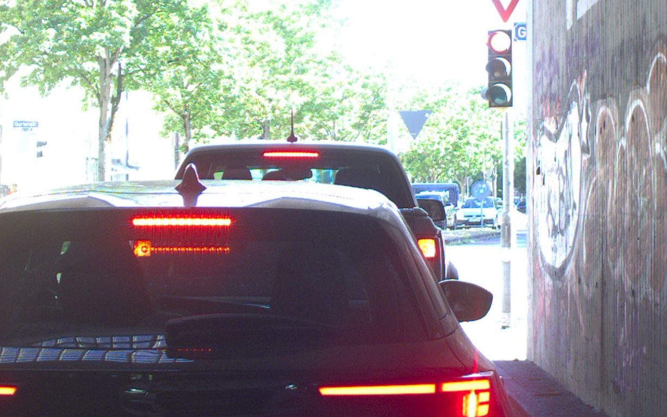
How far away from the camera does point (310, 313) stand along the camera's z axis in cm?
455

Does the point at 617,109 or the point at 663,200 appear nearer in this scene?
the point at 663,200

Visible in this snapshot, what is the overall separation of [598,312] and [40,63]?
154 feet

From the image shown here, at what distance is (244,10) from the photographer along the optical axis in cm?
6748

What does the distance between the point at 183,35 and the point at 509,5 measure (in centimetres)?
4159

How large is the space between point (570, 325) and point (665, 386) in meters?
3.93

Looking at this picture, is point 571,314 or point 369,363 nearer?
point 369,363

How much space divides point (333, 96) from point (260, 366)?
242 ft

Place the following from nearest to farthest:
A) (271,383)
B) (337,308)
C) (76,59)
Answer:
(271,383) < (337,308) < (76,59)

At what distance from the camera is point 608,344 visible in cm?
1222

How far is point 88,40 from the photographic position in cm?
5436

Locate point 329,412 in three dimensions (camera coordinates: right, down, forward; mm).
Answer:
(-10, 461, 4275)

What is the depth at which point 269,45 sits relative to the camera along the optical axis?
67.5 m

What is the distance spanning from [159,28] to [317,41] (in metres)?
20.9

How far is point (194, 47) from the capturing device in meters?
60.6

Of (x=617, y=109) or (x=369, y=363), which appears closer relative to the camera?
(x=369, y=363)

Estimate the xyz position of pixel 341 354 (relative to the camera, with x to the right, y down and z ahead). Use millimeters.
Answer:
(21, 353, 4586)

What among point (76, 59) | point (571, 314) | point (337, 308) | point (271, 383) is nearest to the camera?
point (271, 383)

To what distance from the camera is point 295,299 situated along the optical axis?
4.58m

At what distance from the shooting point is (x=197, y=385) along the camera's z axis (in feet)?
14.4

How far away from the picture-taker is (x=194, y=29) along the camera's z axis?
6006 centimetres

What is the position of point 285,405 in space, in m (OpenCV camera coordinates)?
(-0.11, 0.44, 4.27)

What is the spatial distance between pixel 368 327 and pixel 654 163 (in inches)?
255
